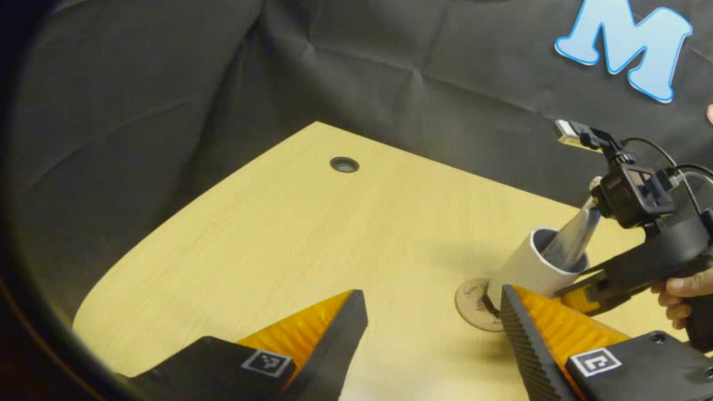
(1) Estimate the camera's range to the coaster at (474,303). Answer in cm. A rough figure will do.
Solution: The camera is 33 centimetres from the coaster at (474,303).
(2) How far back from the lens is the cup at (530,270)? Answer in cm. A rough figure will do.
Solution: It's roughly 25 centimetres from the lens.
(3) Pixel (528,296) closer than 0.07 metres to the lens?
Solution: no
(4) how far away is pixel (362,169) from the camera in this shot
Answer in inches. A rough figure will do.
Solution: It's about 23 inches away.
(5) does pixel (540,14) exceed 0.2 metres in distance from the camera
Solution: yes
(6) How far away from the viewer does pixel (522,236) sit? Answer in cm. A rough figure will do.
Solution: Roughly 48 centimetres.
